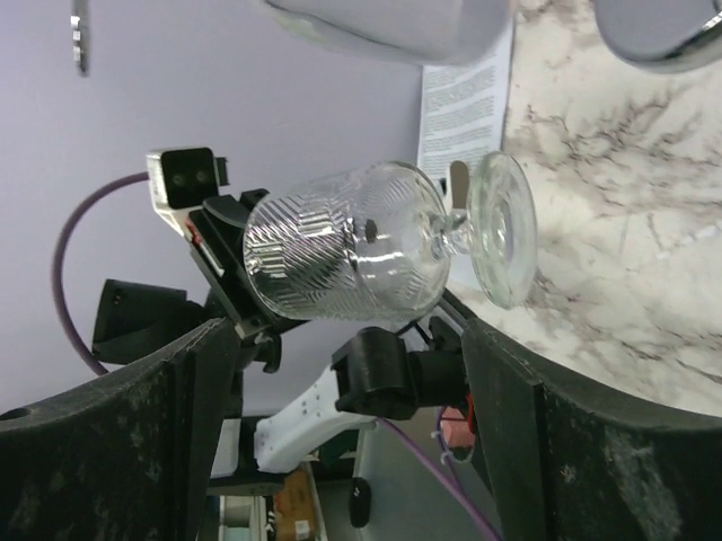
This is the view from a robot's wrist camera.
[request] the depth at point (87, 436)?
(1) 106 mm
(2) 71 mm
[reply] 2
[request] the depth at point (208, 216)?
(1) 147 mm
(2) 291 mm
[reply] 2
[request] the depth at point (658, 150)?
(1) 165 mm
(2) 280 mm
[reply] 2
